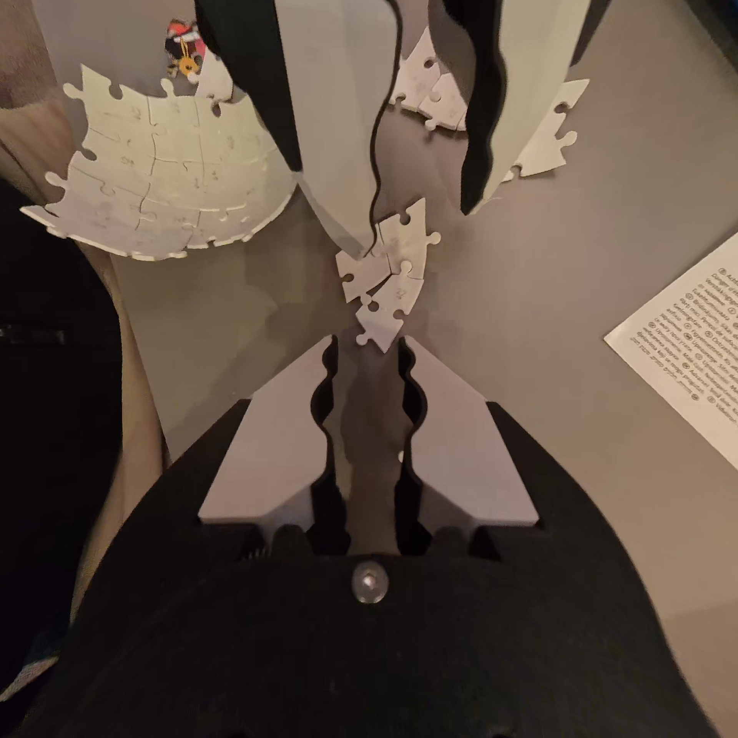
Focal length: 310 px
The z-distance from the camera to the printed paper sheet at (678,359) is 5.3 inches.
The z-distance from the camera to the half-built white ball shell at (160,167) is 6.8 inches.
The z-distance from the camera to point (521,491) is 2.7 inches.
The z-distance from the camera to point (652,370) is 5.4 inches.
